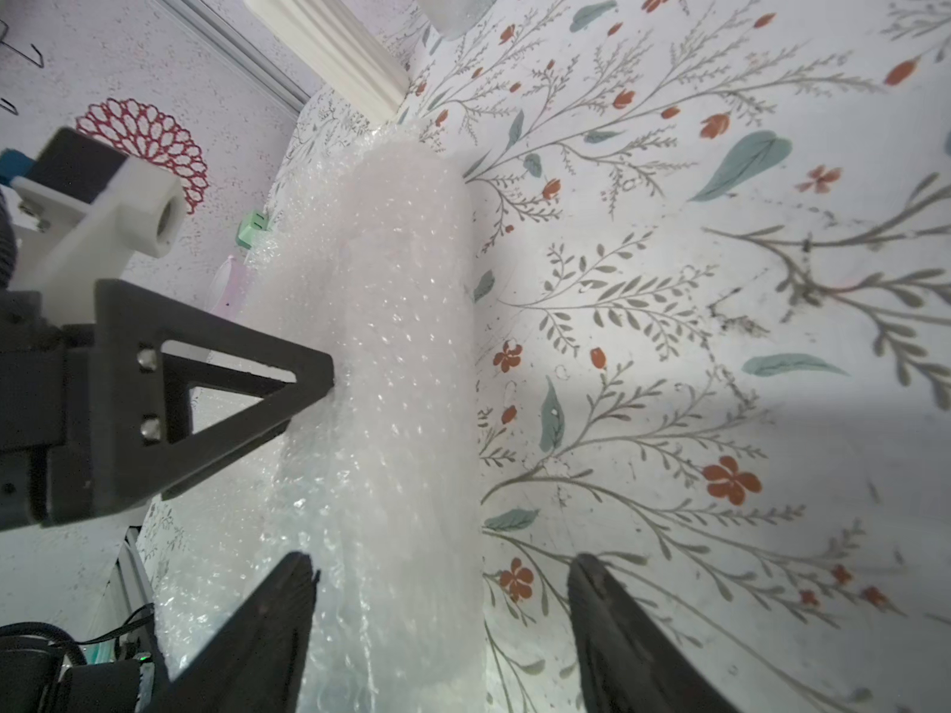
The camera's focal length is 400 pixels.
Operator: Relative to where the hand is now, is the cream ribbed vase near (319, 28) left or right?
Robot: left
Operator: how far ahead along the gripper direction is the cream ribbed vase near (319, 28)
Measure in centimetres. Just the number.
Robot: 37.0
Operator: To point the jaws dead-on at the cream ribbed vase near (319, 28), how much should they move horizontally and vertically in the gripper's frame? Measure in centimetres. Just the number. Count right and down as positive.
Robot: -11.0, -16.8
